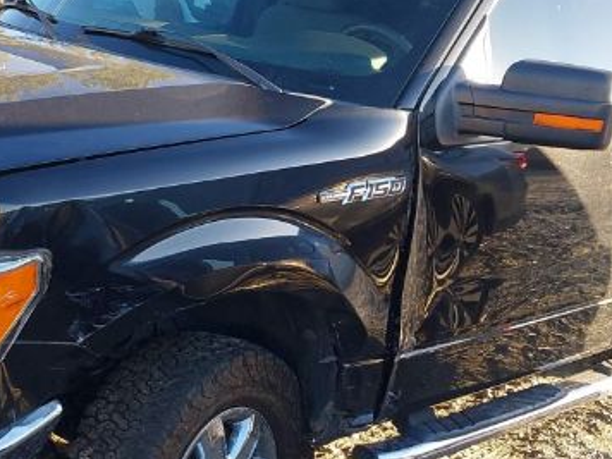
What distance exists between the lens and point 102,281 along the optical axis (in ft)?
8.89

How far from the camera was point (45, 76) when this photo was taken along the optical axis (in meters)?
3.19

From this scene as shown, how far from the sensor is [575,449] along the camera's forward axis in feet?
16.8

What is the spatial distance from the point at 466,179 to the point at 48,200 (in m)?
1.45

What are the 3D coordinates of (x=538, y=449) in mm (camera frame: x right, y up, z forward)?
(958, -910, 5042)

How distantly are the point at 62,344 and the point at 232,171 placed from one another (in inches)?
24.4

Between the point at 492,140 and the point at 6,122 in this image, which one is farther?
the point at 492,140

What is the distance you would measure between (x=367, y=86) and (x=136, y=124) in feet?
2.76

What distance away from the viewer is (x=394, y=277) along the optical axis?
3482 mm

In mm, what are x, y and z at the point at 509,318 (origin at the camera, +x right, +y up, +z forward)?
(664, -295, 4018)

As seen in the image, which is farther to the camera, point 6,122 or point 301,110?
point 301,110

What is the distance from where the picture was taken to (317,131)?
325 cm

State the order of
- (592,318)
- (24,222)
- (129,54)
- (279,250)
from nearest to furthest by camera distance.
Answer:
1. (24,222)
2. (279,250)
3. (129,54)
4. (592,318)

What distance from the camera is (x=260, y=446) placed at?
10.7 ft

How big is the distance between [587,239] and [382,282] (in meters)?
1.06

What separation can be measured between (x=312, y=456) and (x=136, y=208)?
112 centimetres

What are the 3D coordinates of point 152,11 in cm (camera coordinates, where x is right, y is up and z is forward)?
(-50, 71, 397)

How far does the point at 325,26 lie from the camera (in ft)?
12.4

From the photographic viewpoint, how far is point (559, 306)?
423 cm

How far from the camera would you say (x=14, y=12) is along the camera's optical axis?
416 centimetres

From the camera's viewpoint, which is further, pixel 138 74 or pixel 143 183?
pixel 138 74

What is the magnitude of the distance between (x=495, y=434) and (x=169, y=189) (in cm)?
166

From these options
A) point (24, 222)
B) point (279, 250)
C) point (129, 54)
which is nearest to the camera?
point (24, 222)
